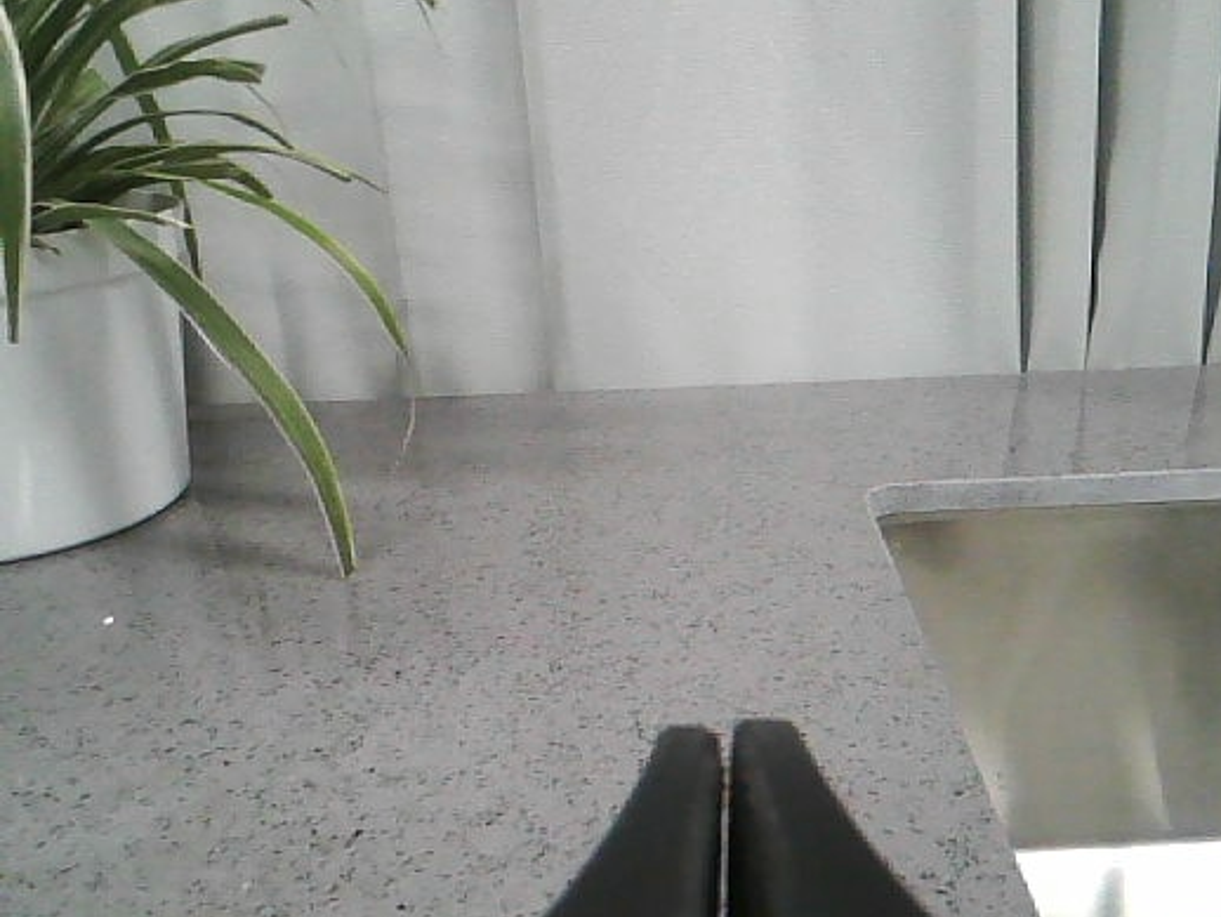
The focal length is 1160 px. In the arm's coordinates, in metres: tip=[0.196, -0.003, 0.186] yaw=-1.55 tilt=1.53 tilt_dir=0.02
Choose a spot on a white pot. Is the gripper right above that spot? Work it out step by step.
White pot: pixel (90, 383)
Where the gripper would land: (729, 795)
Offset right in the picture ≈ -0.252 m
Offset up in the picture ≈ 0.360 m
Picture right, in the arm's axes = (cos(yaw), sin(yaw)) = (cos(-1.55), sin(-1.55)) = (0.021, -1.000)
Picture up, in the arm's axes = (-sin(yaw), cos(yaw)) = (1.000, 0.021)
Move = offset right × picture right + offset up × picture up = -0.252 × (0.021, -1.000) + 0.360 × (1.000, 0.021) = (0.355, 0.260) m
New position = tip + move = (0.196, -0.003) + (0.355, 0.260) = (0.551, 0.257) m
Distance to move = √(0.355² + 0.260²) = 0.440 m
Lined up (within 0.02 m)? 0.440 ≥ 0.02, so no
